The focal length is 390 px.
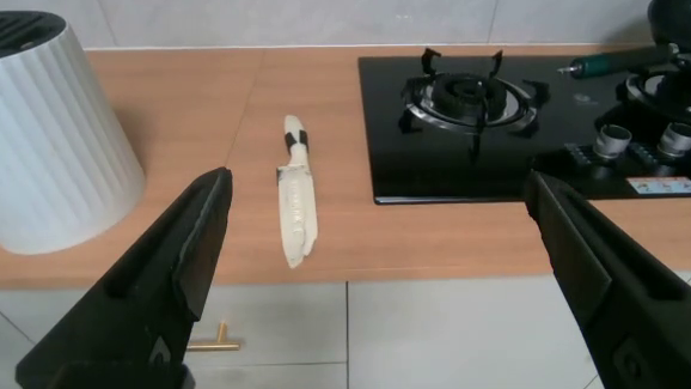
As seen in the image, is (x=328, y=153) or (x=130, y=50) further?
(x=130, y=50)

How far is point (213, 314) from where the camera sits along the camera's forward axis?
1.516 feet

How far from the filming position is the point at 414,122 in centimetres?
57.9

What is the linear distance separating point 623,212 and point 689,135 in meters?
0.157

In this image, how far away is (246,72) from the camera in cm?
69.6

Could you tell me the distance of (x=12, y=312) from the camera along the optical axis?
1.452 ft

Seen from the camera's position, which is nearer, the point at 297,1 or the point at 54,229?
the point at 54,229

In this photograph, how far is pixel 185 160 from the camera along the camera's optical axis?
55.3 cm

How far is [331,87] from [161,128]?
27.6cm

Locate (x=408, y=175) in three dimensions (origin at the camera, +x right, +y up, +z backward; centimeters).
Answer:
(8.2, 2.5, -51.1)

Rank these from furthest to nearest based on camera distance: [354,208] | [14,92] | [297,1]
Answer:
1. [297,1]
2. [354,208]
3. [14,92]

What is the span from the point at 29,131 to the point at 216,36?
1.521 ft

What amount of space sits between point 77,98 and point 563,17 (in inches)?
32.42

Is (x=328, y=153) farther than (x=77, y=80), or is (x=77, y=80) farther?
(x=328, y=153)

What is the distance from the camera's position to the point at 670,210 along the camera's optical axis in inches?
18.32

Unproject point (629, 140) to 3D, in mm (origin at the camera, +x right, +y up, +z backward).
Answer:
(378, 72, -508)

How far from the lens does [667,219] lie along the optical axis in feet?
1.497

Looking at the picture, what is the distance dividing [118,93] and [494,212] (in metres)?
0.622

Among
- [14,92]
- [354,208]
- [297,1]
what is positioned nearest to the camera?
[14,92]

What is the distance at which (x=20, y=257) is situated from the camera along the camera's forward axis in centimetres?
42.6

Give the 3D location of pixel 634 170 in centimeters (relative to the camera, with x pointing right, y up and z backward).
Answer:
(38.6, 3.2, -51.1)

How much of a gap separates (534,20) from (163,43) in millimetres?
734

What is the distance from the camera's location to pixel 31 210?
0.401 metres
